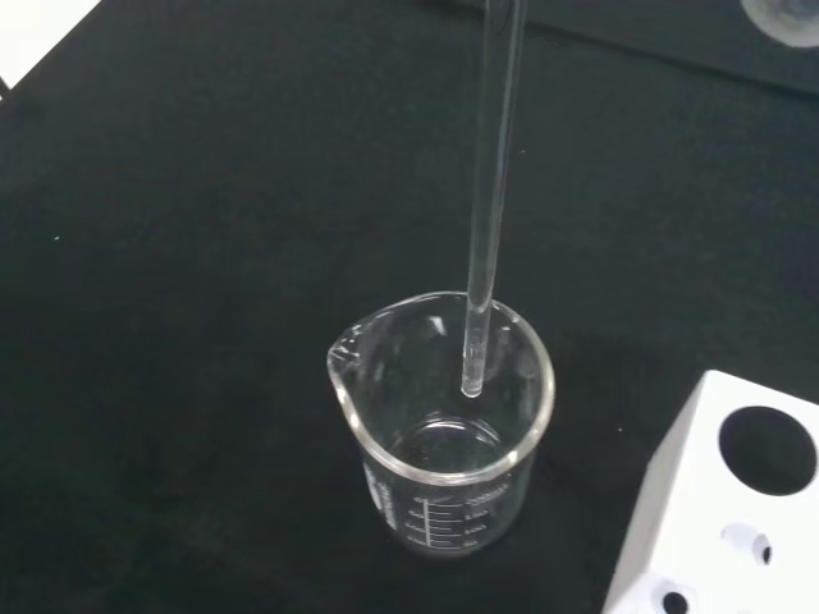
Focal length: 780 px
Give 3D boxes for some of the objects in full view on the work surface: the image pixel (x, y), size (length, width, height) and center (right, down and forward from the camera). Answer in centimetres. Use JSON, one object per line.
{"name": "clear glass beaker", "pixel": [447, 470], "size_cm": [6.7, 6.6, 9.8], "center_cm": [1.3, 5.0, 29.0]}

